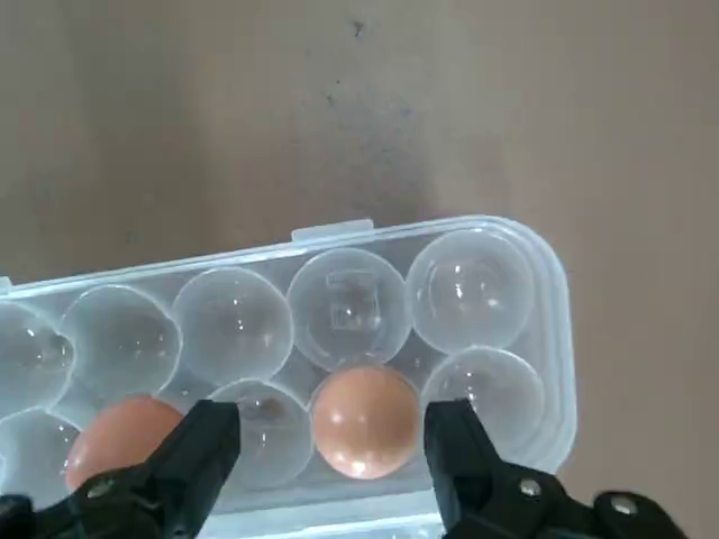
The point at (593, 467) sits 206 mm from the camera.
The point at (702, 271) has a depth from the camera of 191 mm.
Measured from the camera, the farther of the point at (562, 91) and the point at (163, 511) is the point at (562, 91).
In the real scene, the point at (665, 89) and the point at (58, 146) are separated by 265 mm, point to point.
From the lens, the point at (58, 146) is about 194 mm away.
